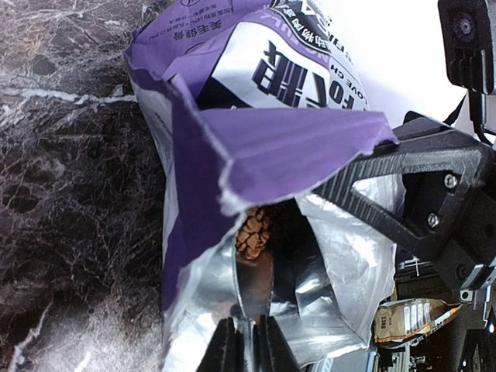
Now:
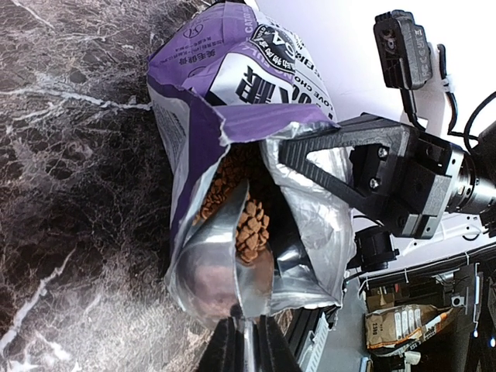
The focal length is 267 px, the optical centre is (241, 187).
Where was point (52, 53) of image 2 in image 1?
[10, 39]
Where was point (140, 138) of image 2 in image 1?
[129, 140]
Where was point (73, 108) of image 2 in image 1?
[37, 109]
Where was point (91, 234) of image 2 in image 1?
[71, 279]
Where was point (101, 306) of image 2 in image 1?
[93, 364]
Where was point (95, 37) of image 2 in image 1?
[70, 13]
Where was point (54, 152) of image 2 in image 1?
[13, 175]
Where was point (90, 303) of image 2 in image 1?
[79, 363]
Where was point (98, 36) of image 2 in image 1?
[73, 11]
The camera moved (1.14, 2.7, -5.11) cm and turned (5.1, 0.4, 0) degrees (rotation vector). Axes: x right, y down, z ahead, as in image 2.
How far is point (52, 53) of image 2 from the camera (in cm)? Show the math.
Match in image 1: (10, 39)
Lens distortion: too large to triangulate
Depth by eye ≈ 15.9 cm
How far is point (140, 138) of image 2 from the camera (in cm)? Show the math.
Match in image 1: (129, 140)
Lens distortion: too large to triangulate
Depth by eye ≈ 22.3 cm
